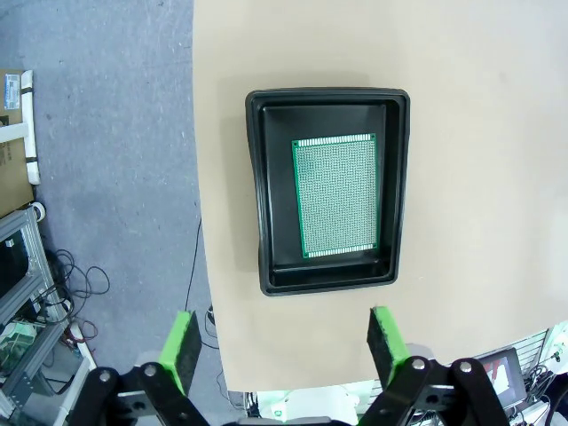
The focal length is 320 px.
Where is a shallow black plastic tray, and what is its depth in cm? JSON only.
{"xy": [282, 115], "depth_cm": 27.3}
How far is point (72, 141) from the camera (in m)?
1.054
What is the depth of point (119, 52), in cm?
96.0
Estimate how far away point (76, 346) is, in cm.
137.7
